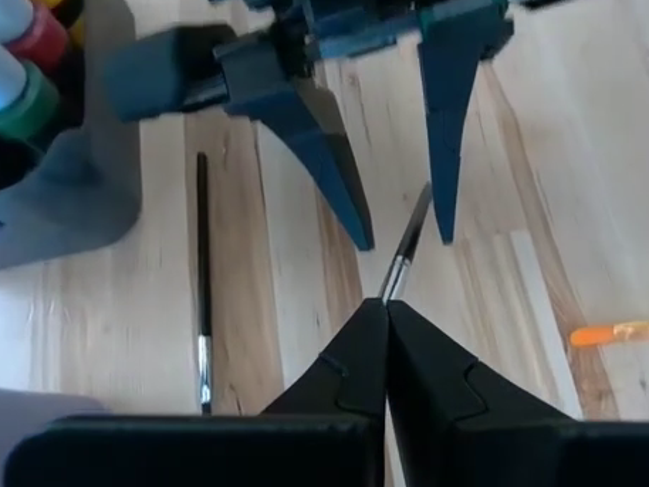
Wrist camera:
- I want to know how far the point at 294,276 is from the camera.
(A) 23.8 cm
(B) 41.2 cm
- A
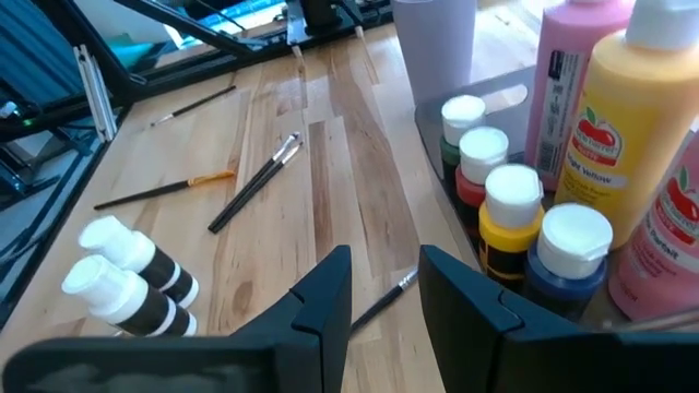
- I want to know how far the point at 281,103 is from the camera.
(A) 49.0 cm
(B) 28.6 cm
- A
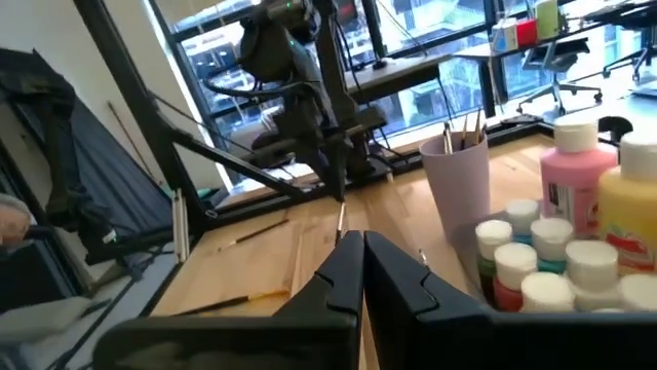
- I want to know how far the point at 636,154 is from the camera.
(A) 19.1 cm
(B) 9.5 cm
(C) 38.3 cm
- A
